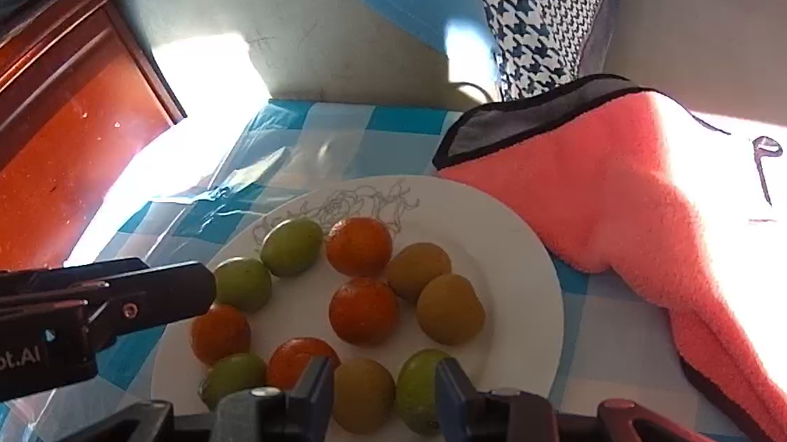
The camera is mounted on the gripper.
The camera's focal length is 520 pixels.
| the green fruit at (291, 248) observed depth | 274 mm |
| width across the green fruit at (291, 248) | 36 mm |
